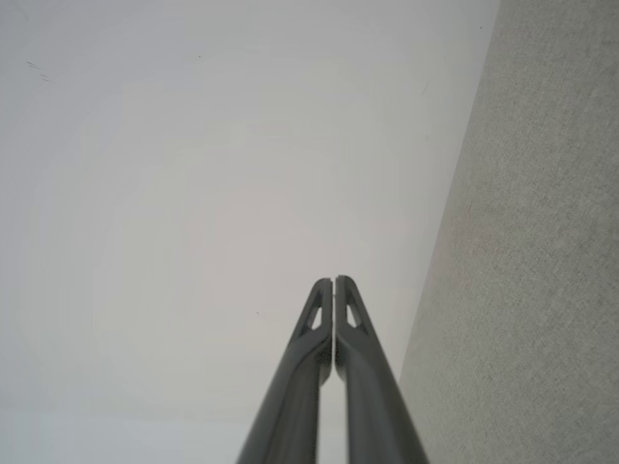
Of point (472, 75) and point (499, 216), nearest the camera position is point (499, 216).
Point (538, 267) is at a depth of 198mm.
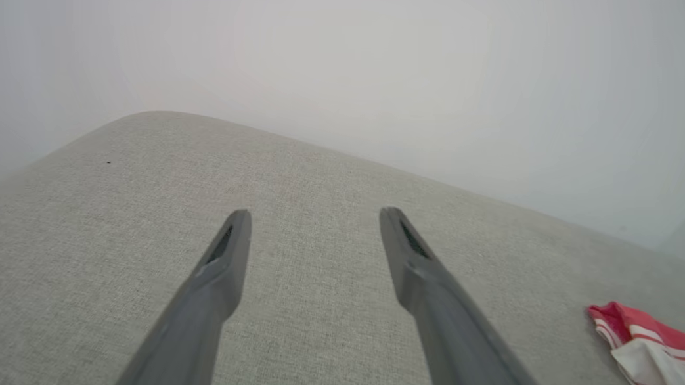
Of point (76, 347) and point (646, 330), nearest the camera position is point (76, 347).
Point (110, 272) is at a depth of 210mm.
